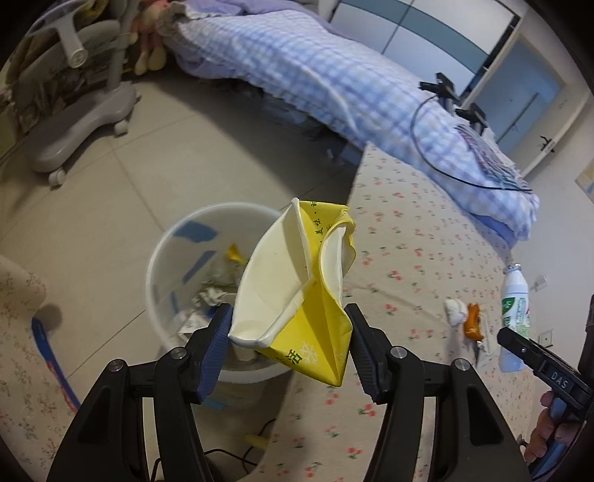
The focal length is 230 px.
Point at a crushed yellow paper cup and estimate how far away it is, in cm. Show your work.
Location: (297, 289)
Endpoints: (241, 277), (342, 296)
Apparent size = √((342 - 241)² + (296 - 277)²) = 103 px
Physical size ≈ 4.4 cm
Depth = focal length × physical size / apparent size = 230 × 4.4 / 103 = 9.8 cm
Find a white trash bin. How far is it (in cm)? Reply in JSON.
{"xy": [163, 260], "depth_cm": 21.2}
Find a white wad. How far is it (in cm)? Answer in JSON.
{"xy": [455, 310], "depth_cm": 24.1}
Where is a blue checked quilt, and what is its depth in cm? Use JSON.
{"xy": [334, 78], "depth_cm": 45.8}
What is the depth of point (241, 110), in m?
0.870
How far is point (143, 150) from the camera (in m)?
0.620
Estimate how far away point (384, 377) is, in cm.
6.0
